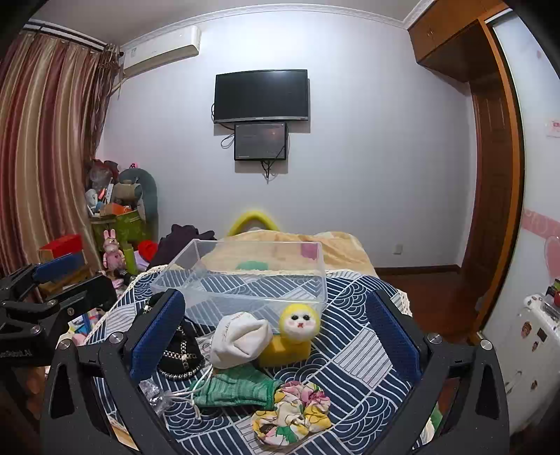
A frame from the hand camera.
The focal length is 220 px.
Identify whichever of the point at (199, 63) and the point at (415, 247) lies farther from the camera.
point at (415, 247)

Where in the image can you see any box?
(244, 276)

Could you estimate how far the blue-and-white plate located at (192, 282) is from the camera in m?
Can't see any blue-and-white plate.

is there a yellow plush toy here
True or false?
True.

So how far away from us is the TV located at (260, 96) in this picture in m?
1.39

